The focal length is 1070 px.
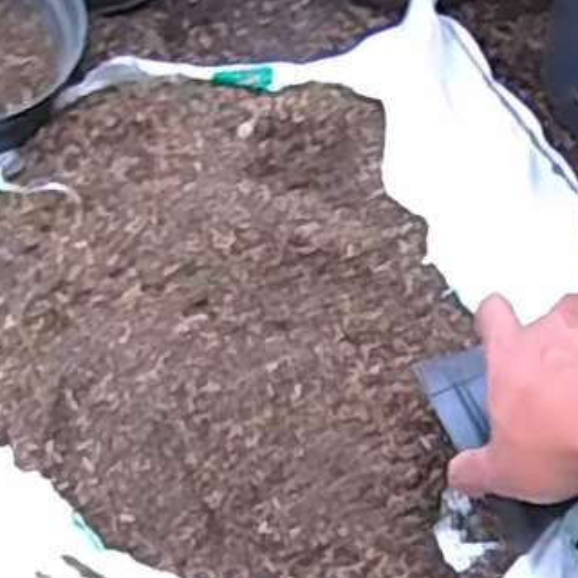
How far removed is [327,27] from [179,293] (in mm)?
293

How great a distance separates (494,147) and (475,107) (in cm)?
3.3

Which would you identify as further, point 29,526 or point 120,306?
point 120,306

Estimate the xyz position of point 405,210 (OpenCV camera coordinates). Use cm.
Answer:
(7.6, -5.1, 70.0)

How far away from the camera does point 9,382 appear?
569 millimetres

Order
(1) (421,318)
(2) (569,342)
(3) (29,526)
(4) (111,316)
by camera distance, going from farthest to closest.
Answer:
(1) (421,318)
(4) (111,316)
(3) (29,526)
(2) (569,342)

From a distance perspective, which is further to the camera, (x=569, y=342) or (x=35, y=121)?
(x=35, y=121)

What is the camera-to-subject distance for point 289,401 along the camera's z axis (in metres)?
0.62

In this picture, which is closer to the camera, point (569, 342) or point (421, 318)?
point (569, 342)

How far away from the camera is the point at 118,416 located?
0.56 metres

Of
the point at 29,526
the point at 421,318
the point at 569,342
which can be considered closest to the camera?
the point at 569,342

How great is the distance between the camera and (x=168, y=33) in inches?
33.25

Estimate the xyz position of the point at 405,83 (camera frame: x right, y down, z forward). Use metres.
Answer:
(0.078, -0.135, 0.719)

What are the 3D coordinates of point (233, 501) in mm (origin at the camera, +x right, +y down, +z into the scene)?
(-29, 113, 561)

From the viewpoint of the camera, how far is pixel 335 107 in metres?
0.72

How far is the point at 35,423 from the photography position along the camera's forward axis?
1.836 ft

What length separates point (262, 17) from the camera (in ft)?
2.76

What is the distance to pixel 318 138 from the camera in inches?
28.63

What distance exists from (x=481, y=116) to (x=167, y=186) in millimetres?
214

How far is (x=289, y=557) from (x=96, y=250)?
0.23m

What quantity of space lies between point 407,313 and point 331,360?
0.06m

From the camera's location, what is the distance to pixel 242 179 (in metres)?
0.72

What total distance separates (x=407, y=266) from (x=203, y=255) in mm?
134
